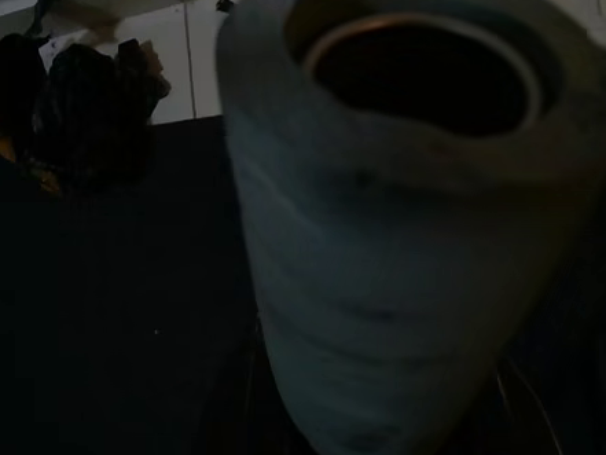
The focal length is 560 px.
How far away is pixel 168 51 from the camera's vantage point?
0.799 meters

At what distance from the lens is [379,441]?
6.1cm

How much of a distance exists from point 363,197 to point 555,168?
0.016 meters

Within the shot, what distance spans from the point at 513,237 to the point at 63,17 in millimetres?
887

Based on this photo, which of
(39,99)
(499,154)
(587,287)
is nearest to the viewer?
(499,154)

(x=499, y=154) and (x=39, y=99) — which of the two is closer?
(x=499, y=154)

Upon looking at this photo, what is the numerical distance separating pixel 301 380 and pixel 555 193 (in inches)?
1.21

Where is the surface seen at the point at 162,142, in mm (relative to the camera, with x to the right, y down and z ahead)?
(-200, -122, 809)

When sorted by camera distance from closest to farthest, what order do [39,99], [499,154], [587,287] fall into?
1. [499,154]
2. [587,287]
3. [39,99]

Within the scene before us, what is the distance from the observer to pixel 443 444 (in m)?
0.069

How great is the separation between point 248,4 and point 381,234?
0.090ft

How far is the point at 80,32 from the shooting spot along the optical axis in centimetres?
84.6

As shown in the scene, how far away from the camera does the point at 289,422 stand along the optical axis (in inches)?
2.59

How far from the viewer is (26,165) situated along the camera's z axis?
79.6cm

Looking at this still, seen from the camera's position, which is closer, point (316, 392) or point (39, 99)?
point (316, 392)

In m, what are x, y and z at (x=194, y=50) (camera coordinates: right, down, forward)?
(-0.151, -0.248, 0.786)

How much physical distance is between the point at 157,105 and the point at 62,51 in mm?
139

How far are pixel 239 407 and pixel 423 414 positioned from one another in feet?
0.071

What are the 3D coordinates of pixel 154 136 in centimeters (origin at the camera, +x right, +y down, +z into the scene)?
(-21.3, -13.1, 81.3)

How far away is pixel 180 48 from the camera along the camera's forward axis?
0.792 meters

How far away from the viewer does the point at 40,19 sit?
0.758m

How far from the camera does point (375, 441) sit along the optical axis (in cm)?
6.1

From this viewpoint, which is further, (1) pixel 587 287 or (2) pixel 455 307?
(1) pixel 587 287
